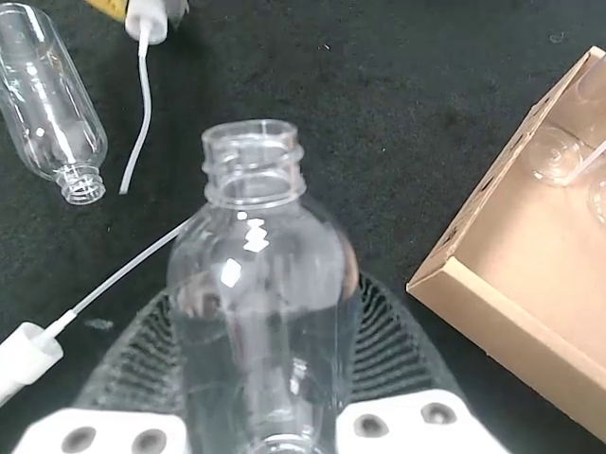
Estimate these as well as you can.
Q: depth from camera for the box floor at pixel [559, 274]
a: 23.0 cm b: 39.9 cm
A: a: 23.0 cm
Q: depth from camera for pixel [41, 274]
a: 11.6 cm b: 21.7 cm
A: b: 21.7 cm
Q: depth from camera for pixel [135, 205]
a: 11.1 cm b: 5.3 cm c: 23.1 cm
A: c: 23.1 cm
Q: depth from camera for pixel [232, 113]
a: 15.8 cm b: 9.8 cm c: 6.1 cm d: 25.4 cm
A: d: 25.4 cm
